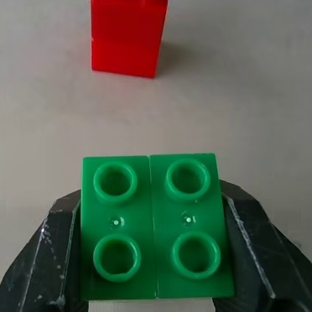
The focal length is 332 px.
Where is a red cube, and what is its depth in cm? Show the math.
Location: (129, 23)
Endpoints: (91, 19), (162, 27)
Apparent span = √((162 - 91)² + (27 - 19)²) = 71 px
Real span ≈ 3.1 cm
Distance = focal length · real span / apparent span = 332 · 3.1 / 71 = 14.5 cm
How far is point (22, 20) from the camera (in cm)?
17.6
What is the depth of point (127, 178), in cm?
8.2
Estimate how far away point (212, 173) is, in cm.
8.1
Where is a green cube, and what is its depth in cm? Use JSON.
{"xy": [155, 225], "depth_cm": 7.6}
